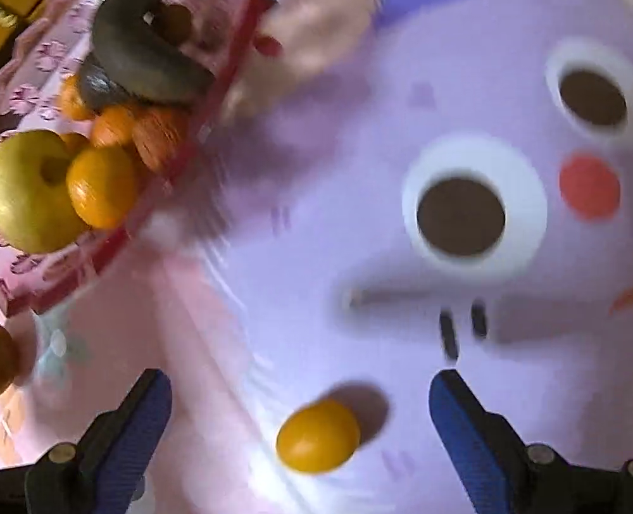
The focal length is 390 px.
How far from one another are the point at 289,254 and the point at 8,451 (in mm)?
342

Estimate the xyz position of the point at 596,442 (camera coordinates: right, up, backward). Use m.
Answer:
(0.128, -0.082, -0.127)

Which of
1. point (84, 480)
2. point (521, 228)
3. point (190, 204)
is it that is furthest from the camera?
point (190, 204)

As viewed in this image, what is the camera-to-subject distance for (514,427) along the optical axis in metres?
0.14

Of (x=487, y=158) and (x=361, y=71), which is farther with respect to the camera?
(x=361, y=71)

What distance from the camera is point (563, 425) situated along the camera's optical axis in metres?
0.13

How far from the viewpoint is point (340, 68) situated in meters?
0.20

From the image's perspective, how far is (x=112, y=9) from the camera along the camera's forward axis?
16.0cm

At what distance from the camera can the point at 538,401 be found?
0.14 m

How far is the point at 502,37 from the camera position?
0.17 m

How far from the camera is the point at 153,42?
0.516 feet

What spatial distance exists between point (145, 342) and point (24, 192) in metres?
0.11

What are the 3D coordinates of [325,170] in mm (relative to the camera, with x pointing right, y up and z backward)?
(5, 43, -188)

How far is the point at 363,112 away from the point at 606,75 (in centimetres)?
14.0

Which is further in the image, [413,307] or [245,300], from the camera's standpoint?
[245,300]

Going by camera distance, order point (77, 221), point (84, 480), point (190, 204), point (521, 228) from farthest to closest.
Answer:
point (190, 204), point (77, 221), point (521, 228), point (84, 480)

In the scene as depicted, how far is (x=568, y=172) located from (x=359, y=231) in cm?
10.6

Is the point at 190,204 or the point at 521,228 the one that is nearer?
the point at 521,228

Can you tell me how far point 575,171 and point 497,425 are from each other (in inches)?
5.19

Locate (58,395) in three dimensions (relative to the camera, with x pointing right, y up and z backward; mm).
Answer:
(-191, -102, -228)

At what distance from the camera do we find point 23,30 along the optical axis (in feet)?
2.28

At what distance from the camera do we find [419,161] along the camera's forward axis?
174 mm

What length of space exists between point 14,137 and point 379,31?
0.21 meters
